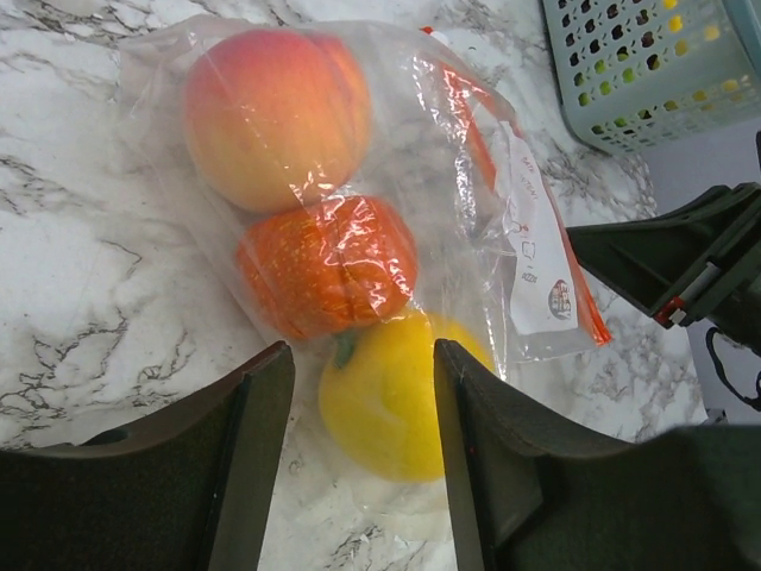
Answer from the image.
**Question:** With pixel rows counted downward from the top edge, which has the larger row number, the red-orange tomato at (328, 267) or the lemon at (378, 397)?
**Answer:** the lemon

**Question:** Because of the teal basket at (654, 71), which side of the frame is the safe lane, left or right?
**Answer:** left

